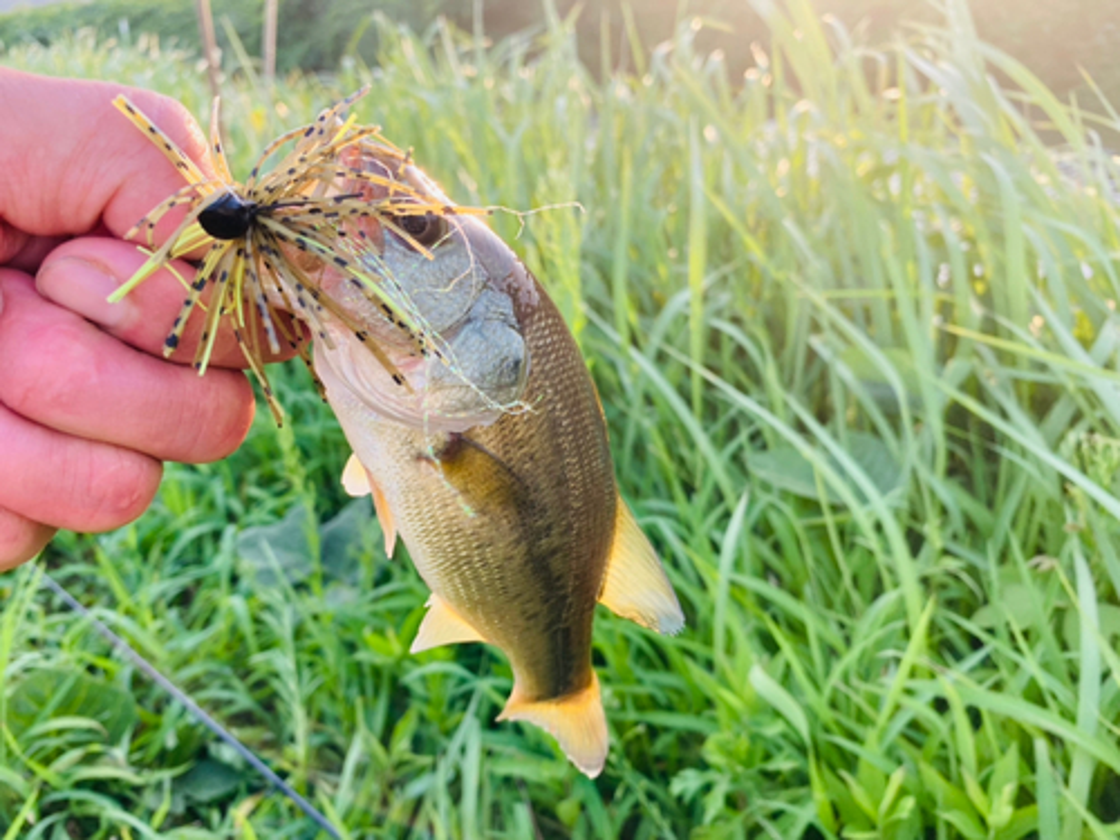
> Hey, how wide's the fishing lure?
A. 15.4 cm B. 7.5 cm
B
